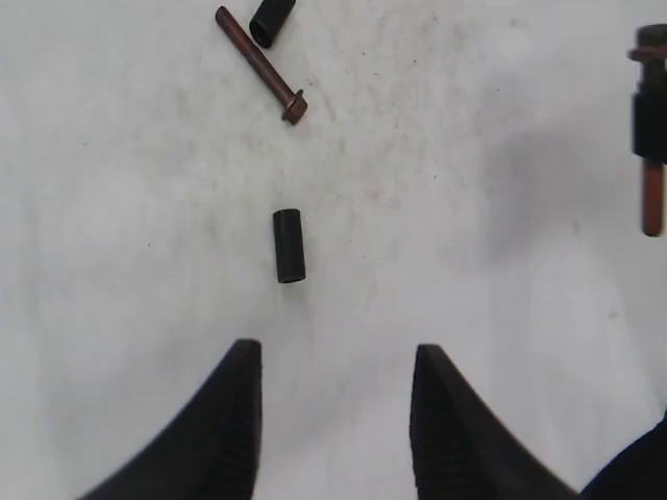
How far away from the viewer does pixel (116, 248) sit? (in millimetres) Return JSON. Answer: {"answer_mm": 248}
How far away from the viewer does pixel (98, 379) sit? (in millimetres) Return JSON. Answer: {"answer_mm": 238}
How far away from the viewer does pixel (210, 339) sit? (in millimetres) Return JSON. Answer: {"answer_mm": 259}
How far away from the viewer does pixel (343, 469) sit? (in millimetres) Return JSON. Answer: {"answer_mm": 280}
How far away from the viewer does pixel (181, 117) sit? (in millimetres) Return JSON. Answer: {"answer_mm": 269}
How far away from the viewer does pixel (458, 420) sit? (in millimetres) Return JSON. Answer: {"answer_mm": 88}
